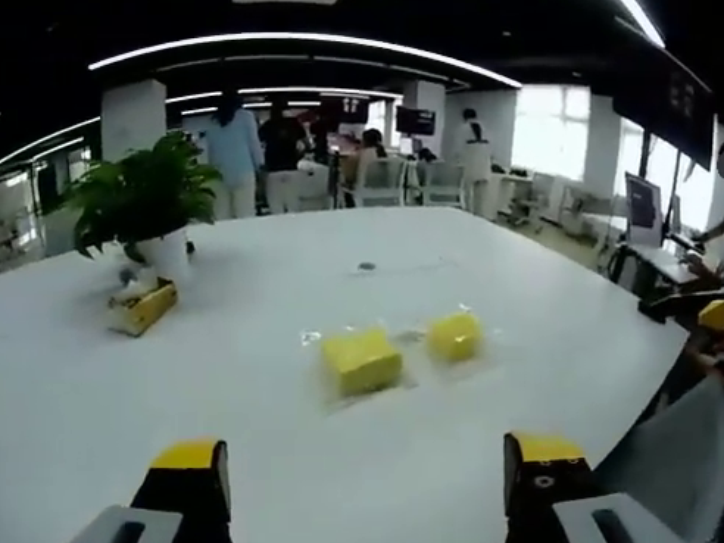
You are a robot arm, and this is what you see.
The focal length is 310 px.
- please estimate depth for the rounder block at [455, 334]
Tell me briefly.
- Estimated at 0.436m.
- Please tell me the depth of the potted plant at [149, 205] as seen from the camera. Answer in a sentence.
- It's 0.481m away.
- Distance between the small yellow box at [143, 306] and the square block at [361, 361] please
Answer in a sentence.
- The distance is about 0.390m.
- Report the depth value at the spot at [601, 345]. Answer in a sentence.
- Its depth is about 0.456m.
